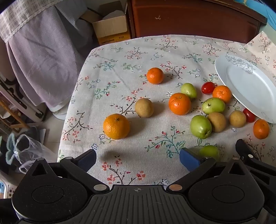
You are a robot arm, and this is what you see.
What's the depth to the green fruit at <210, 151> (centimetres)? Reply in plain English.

The green fruit at <210, 151> sits 12.5 centimetres from the camera.

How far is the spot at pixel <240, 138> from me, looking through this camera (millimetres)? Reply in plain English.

In camera coordinates, the spot at pixel <240, 138> has a depth of 137 millimetres.

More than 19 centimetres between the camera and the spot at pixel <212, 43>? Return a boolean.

true

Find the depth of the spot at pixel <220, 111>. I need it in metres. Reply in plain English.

From the lens, the spot at pixel <220, 111> is about 0.160 metres away.

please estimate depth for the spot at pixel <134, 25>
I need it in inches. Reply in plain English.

Along the camera's viewing axis, the spot at pixel <134, 25> is 11.4 inches out.

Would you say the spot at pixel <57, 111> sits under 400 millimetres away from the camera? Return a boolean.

false

